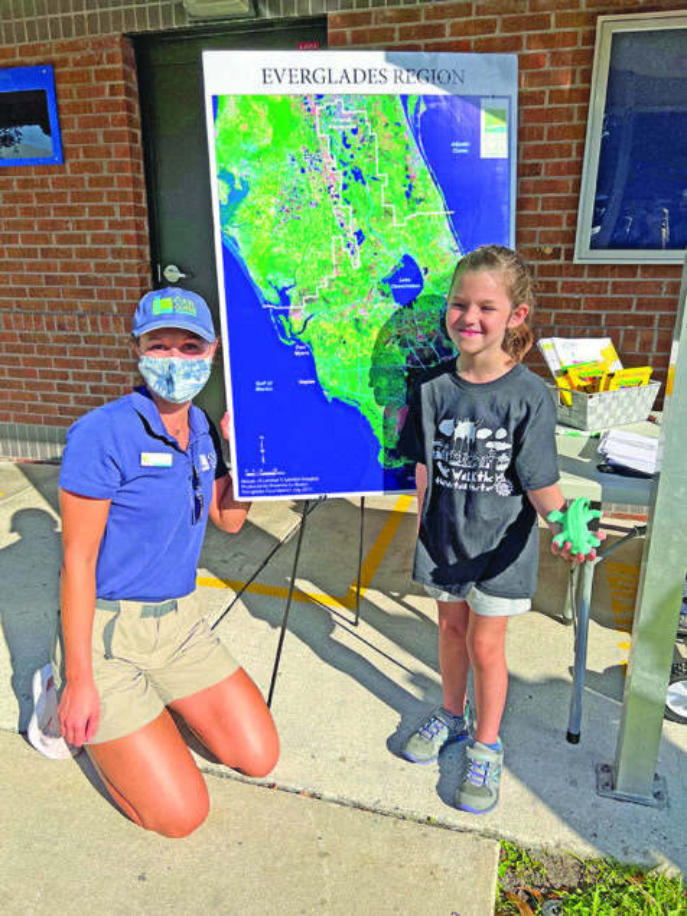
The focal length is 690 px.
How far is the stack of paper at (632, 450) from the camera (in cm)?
288.1
